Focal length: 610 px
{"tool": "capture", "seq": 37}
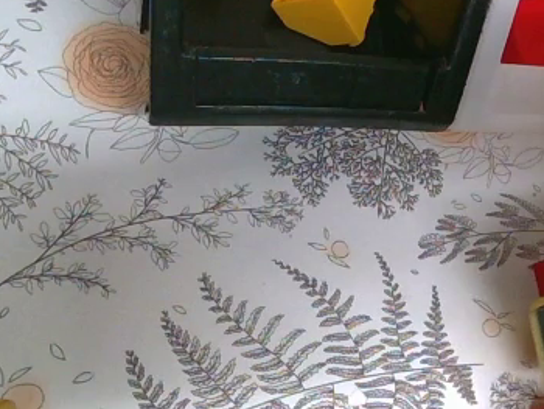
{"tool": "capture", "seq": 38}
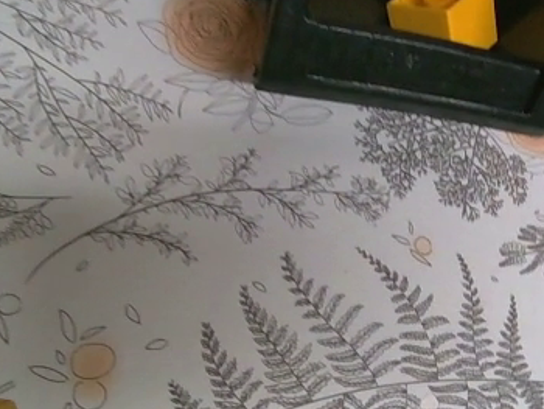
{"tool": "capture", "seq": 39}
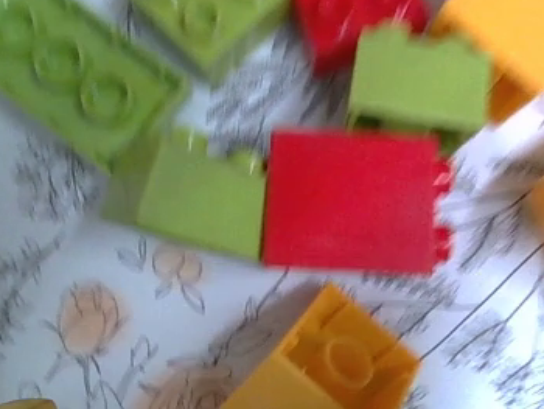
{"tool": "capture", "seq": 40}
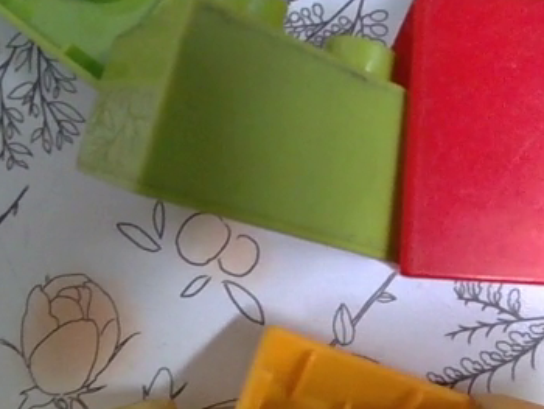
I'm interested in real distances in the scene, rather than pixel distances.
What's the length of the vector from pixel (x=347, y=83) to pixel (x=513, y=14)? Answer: 0.020 metres
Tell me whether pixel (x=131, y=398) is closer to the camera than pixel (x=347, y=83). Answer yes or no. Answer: no
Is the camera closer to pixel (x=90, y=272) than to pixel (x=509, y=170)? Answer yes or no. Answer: no
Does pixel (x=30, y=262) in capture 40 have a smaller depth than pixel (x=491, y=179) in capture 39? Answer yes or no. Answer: yes
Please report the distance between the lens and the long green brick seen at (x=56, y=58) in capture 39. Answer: 0.164 metres
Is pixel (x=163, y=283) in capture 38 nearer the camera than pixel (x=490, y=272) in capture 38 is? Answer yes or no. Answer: yes
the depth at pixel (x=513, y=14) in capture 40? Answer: 0.064 metres
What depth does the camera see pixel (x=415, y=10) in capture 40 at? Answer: 0.066 metres
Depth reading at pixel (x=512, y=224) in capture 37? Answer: 0.269 metres
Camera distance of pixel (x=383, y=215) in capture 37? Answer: 0.255 metres
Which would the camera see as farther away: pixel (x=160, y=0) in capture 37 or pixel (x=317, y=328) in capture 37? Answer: pixel (x=317, y=328) in capture 37
